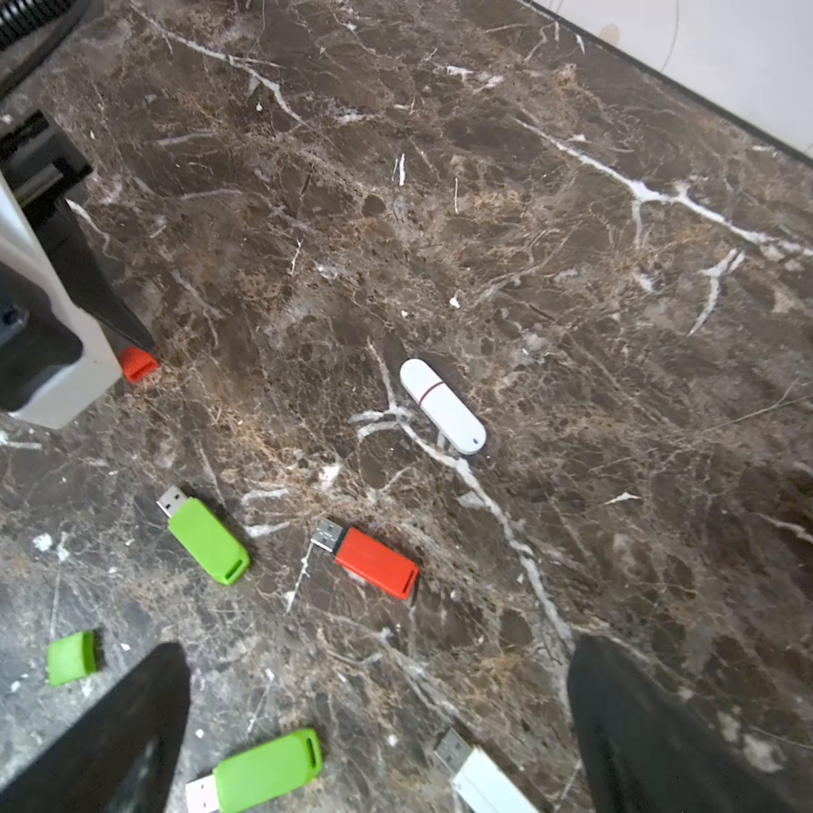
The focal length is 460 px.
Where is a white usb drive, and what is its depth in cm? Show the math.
Pixel: (449, 413)
Edges: (405, 362), (480, 449)
Span in the image = √((480 − 405)² + (449 − 362)²) = 115 px
Physical span ≈ 6.0 cm
Depth = focal length × physical span ÷ span in the image = 460 × 6.0 ÷ 115 = 24.0 cm
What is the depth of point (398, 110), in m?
0.331
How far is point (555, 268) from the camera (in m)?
0.282
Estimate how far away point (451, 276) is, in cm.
28.2
